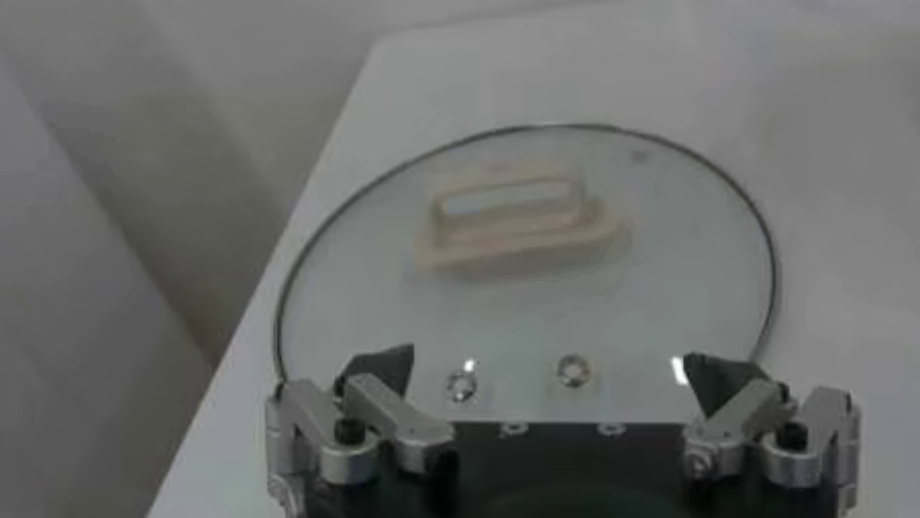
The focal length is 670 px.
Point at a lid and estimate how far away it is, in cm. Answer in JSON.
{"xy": [555, 253], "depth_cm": 38.8}
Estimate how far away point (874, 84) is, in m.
0.479
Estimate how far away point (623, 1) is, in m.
0.661
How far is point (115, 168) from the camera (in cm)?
79.4
